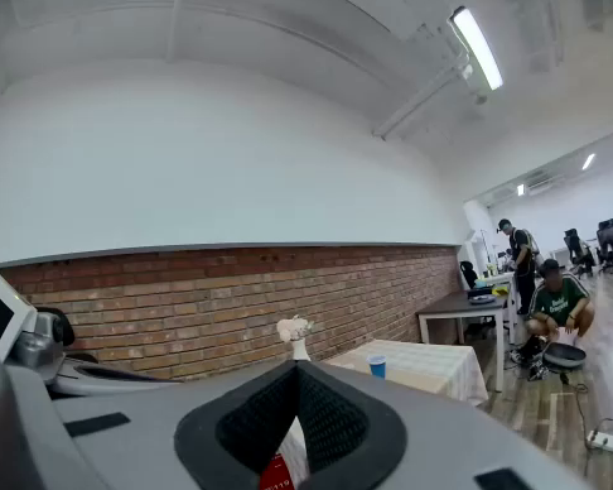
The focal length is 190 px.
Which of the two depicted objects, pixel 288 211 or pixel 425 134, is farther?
pixel 425 134

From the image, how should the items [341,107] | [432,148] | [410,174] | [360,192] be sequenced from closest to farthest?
1. [360,192]
2. [341,107]
3. [410,174]
4. [432,148]

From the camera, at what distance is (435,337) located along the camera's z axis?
1.779m

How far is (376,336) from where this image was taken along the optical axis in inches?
51.41

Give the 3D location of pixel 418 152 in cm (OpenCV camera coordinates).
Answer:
(175.0, -148.8, 267.7)

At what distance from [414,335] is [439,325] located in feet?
2.126

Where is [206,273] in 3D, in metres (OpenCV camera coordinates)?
(-0.499, 0.134, 0.868)

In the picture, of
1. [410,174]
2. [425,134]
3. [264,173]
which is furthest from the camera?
[425,134]

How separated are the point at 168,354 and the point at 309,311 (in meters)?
0.789

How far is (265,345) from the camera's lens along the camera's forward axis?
0.900 metres

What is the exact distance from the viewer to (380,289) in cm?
147.3

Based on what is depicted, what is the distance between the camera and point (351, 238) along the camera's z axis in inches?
49.87

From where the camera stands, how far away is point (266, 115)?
1234 mm

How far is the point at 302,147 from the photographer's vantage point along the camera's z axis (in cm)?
130.6

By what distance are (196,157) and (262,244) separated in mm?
588

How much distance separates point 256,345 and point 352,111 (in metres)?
2.413

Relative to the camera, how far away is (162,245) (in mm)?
691

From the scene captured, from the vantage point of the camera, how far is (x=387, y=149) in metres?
2.064

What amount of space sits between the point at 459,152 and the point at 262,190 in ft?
10.969

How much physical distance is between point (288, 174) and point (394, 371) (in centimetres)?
116.6

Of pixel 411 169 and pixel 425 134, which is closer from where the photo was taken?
pixel 411 169

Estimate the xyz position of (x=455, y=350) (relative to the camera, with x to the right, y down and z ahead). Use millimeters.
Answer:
(662, 439, 637)
